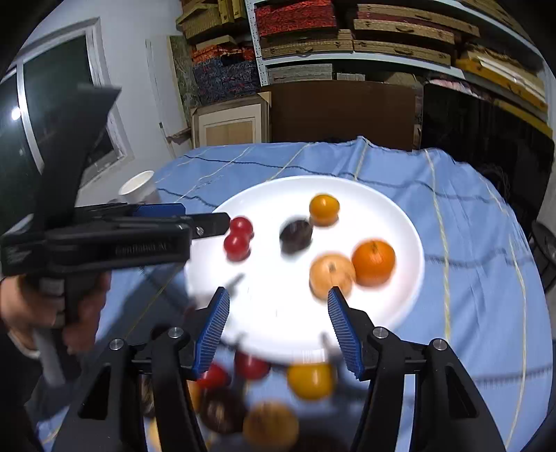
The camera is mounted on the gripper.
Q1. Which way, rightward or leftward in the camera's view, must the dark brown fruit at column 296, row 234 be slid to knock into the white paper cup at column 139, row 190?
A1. Leftward.

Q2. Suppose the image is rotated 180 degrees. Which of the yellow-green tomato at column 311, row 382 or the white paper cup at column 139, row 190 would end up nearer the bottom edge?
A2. The white paper cup.

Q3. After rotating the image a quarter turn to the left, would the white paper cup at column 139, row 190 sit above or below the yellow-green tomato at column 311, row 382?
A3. Below.

